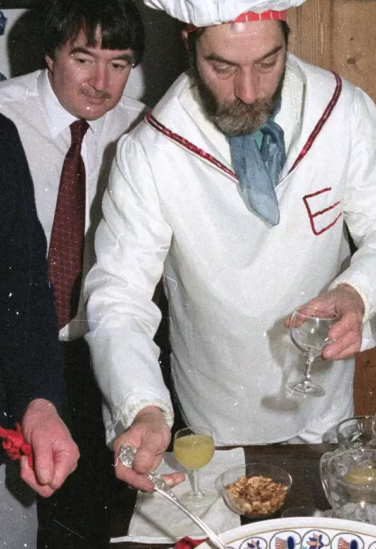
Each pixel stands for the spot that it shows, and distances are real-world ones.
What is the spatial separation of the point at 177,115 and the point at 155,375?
782 millimetres

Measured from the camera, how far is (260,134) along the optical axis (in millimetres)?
2092

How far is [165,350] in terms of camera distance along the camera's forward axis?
3.45m

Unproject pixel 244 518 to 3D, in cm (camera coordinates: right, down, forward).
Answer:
(10, 43, 142)

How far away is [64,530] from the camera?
315 centimetres

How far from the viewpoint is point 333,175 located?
2.13 meters

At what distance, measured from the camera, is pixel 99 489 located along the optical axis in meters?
3.27

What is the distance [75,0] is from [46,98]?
0.37 meters

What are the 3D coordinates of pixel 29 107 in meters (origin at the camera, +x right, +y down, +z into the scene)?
(-0.58, -0.61, 2.82)

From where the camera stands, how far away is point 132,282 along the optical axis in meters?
1.95

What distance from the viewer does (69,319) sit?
288cm

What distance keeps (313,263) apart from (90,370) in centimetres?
123

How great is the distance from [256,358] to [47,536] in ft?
4.71

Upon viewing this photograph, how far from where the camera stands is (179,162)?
210cm

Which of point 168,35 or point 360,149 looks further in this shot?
point 168,35

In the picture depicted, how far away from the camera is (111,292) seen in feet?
6.08

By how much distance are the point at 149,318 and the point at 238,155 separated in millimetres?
522

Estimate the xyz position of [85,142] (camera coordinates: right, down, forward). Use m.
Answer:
(-0.37, -0.48, 2.80)

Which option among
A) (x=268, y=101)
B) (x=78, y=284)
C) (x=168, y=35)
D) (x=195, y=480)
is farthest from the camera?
(x=168, y=35)

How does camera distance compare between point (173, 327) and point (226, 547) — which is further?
point (173, 327)

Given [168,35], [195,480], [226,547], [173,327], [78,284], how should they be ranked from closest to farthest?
[226,547] < [195,480] < [173,327] < [78,284] < [168,35]

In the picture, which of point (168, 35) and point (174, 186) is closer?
point (174, 186)

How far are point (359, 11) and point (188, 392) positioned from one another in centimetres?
196
